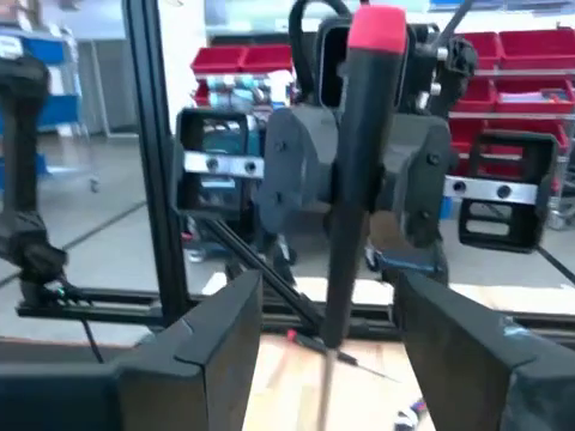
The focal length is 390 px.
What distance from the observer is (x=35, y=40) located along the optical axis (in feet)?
11.985

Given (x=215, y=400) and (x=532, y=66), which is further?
(x=532, y=66)

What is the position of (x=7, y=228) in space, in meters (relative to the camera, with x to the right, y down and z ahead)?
(-0.419, 0.019, 0.579)

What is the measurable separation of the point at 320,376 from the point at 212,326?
0.473m

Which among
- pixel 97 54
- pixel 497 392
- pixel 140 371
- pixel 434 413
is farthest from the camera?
pixel 97 54

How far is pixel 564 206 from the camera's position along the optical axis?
3.215 metres

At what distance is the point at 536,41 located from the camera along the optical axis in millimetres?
2934

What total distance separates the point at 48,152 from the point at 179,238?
16.819ft

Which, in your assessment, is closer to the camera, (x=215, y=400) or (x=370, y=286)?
(x=215, y=400)

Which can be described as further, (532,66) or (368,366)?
(532,66)

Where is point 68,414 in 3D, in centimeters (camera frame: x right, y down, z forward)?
(-2.0, 1.8, 3.5)

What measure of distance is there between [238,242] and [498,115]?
313.5 cm

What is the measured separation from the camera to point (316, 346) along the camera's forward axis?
1.810 ft

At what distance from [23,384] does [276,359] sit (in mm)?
531

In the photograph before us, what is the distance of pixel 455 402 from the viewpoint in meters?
0.074

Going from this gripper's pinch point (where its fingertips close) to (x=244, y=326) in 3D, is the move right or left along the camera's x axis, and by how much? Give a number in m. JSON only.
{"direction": "left", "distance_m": 0.021}

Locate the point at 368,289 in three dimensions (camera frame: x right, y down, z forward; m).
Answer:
(0.145, 0.132, 0.687)

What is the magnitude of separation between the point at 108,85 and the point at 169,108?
4890 millimetres

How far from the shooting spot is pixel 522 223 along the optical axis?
0.179 metres

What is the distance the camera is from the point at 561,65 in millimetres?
2854

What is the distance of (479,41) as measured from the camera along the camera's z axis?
304.7 centimetres

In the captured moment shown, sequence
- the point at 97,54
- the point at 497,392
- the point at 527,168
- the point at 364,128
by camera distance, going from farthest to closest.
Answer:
1. the point at 97,54
2. the point at 527,168
3. the point at 364,128
4. the point at 497,392

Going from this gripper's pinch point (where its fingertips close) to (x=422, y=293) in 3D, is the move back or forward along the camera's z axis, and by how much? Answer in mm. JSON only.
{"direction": "back", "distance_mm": 20}

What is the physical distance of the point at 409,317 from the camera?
0.094m

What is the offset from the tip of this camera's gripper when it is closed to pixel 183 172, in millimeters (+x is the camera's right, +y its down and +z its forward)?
(-67, -41, 95)

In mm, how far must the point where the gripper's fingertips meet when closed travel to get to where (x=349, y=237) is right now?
18

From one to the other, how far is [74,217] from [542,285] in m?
3.731
